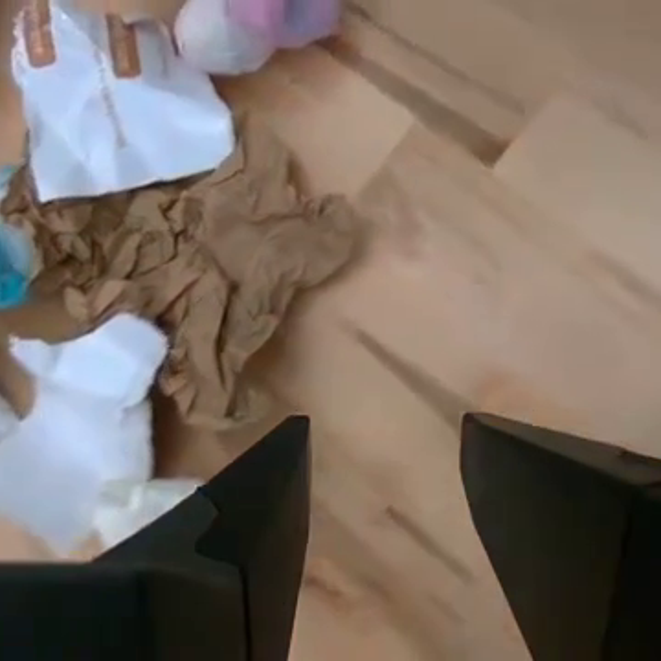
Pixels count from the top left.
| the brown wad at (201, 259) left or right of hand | Left. |
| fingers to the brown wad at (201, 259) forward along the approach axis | 11.7 cm. |
